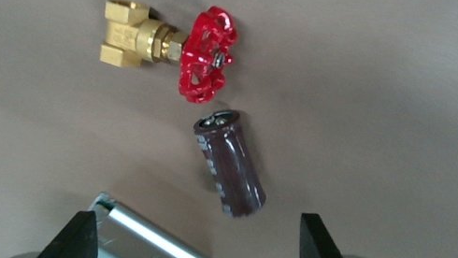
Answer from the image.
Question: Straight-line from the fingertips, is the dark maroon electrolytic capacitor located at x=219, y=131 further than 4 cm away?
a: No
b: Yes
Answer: b

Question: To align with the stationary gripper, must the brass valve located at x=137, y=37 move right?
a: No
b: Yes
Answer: b

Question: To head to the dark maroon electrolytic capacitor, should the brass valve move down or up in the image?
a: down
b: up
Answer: a

